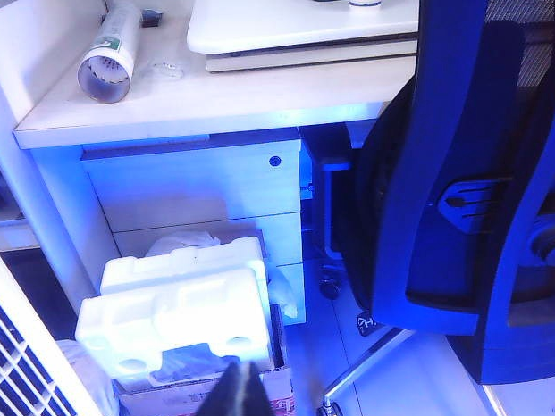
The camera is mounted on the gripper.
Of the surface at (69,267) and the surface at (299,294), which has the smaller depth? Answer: surface at (69,267)
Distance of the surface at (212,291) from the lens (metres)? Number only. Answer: 0.608
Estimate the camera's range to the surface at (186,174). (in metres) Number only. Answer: 0.803
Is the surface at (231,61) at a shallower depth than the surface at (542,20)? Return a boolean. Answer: false
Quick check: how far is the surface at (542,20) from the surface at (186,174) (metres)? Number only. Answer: 0.613
